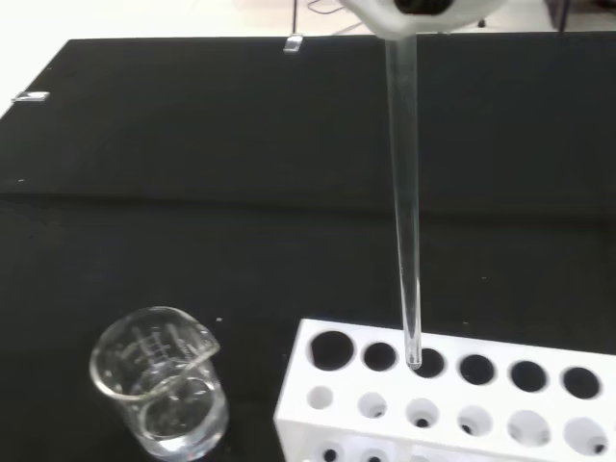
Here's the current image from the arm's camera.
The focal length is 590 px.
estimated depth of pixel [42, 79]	82cm.
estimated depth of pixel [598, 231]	53cm.
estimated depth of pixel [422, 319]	48cm.
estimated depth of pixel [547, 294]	49cm.
